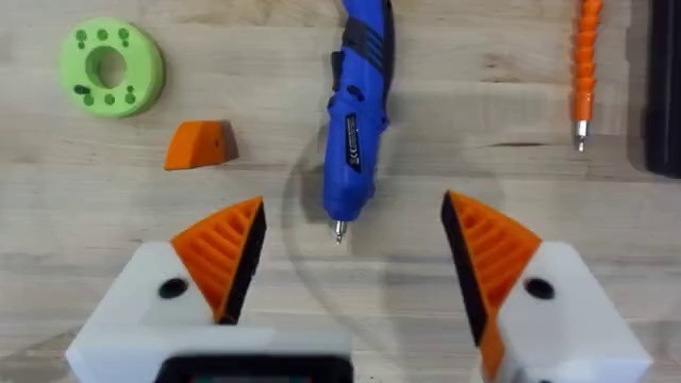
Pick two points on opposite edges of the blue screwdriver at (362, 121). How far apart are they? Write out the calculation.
Actual size ~ 5.2 cm
Endpoints: (330, 119), (387, 123)
Size in the image = sqrt((387 - 330)**2 + (123 - 119)**2) = 57 px
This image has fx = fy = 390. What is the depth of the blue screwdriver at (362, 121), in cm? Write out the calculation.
Depth = focal length * actual size / size in the image = 390 * 5.2 / 57 = 35.6 cm
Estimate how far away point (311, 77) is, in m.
0.37
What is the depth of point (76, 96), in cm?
35.8
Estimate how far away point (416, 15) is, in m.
0.36
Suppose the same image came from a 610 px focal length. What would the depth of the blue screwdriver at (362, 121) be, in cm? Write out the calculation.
Depth = focal length * actual size / size in the image = 610 * 5.2 / 57 = 55.6 cm
